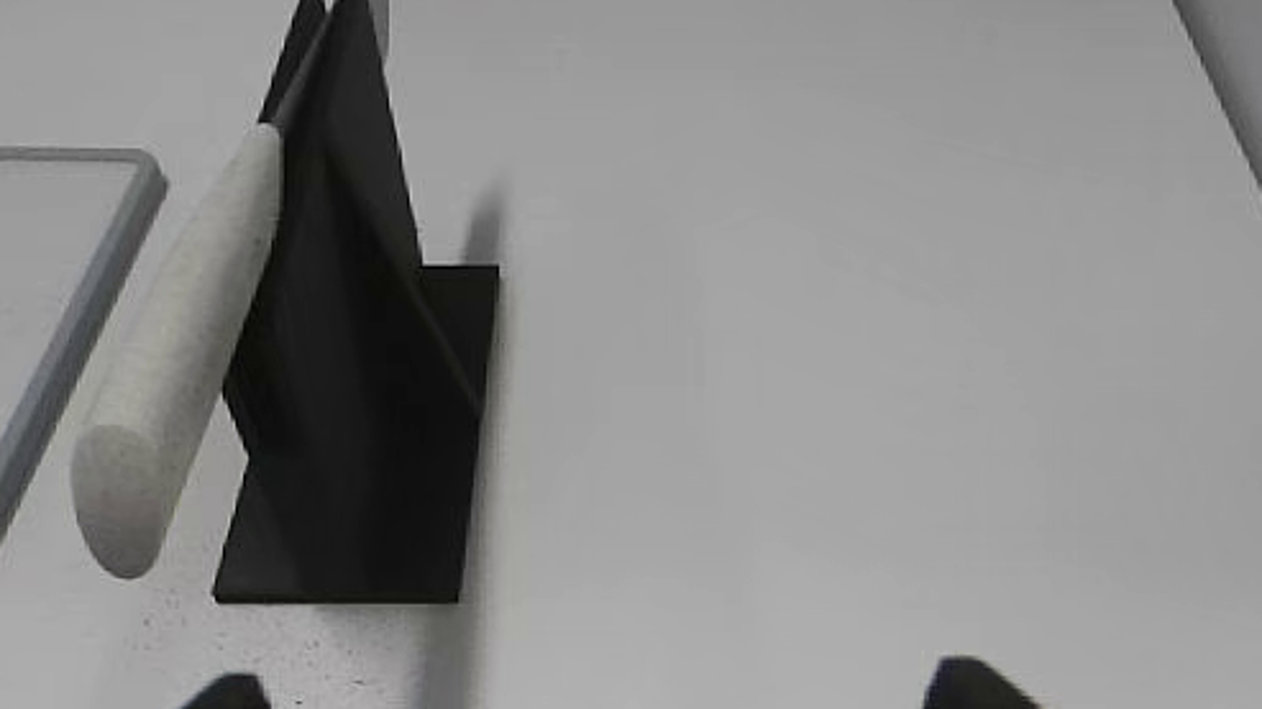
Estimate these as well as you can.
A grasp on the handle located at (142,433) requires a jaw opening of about 21 millimetres.
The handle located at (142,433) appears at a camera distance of 244 millimetres.
